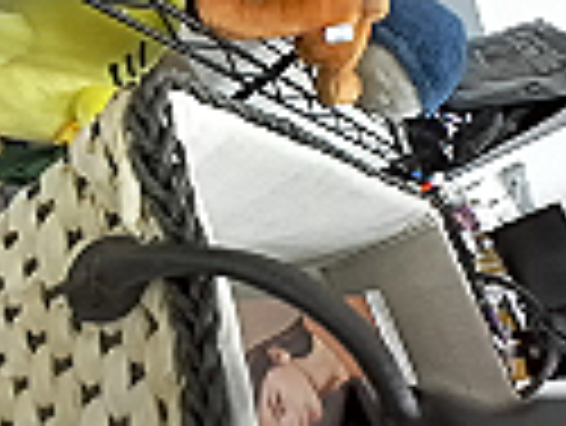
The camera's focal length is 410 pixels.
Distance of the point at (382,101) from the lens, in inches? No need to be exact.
19 in
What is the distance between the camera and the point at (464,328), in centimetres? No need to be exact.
36 cm
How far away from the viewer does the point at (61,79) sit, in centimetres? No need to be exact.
41 cm
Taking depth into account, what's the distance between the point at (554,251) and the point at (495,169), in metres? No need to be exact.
0.66 m
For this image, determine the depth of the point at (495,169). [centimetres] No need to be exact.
230 cm
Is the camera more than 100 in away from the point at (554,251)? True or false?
false
